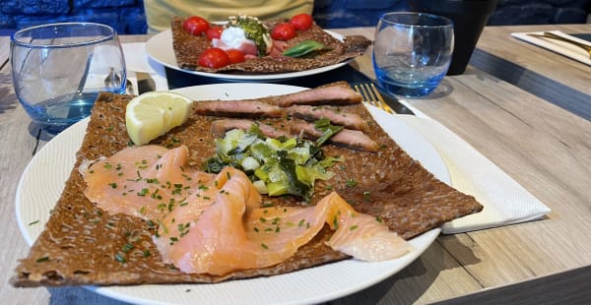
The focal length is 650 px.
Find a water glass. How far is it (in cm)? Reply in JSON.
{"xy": [65, 70], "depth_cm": 55.5}
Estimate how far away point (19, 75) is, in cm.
53.5
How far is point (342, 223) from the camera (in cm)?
40.4
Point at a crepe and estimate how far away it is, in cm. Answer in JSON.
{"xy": [113, 234], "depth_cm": 39.3}
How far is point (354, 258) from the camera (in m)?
0.383
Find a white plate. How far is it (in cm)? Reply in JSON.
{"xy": [169, 61], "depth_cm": 69.2}
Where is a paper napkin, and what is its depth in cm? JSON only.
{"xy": [478, 182], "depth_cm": 49.2}
